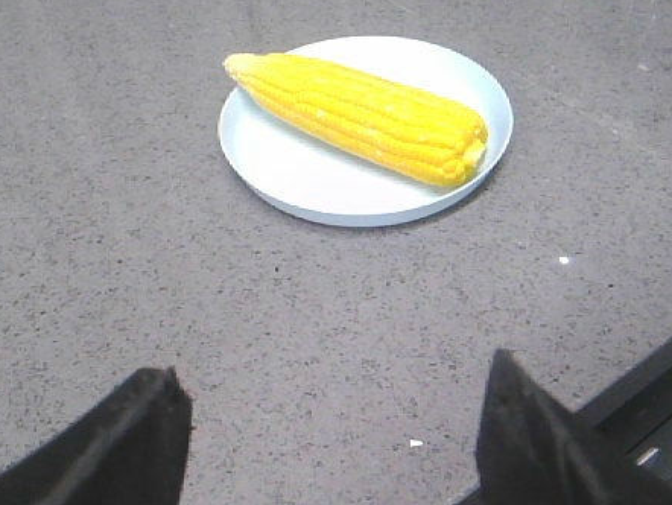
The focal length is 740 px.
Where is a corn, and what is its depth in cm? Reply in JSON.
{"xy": [402, 127], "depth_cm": 42.2}
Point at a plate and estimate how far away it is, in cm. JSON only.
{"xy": [318, 183], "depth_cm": 45.0}
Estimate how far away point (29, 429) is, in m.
0.348
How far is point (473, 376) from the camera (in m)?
0.354
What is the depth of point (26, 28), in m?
0.606
